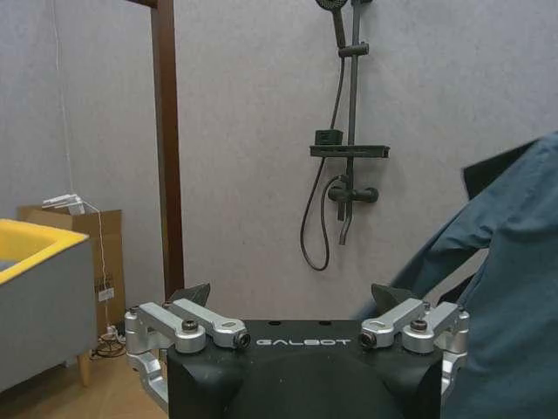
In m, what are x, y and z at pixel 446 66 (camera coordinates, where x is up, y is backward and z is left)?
(0.490, -1.147, -0.581)

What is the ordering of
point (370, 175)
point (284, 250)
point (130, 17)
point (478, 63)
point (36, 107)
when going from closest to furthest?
point (478, 63), point (370, 175), point (284, 250), point (130, 17), point (36, 107)

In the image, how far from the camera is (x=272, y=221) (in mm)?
1563

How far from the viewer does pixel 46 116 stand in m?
2.205

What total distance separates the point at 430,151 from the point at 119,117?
5.629ft

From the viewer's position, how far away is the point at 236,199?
1650mm

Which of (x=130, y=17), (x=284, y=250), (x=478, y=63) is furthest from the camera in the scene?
(x=130, y=17)

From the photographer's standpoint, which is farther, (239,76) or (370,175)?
(239,76)

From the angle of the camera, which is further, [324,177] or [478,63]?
[324,177]

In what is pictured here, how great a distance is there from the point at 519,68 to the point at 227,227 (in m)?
1.300

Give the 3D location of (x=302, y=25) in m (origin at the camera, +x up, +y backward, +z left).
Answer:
(0.755, -1.379, -0.112)

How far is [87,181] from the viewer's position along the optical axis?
88.78 inches

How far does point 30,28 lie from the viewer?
209.5 centimetres

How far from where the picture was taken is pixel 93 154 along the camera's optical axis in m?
2.188

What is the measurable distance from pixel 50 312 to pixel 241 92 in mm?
1257

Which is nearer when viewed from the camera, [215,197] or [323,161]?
[323,161]

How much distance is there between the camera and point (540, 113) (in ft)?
3.410

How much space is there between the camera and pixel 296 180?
1.476m

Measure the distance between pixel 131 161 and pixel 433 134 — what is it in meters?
1.626

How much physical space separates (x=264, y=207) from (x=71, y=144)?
158.1cm

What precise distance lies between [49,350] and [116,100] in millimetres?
1373

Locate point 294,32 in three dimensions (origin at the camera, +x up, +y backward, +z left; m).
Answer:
(0.738, -1.402, -0.078)

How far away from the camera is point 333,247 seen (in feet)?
4.699
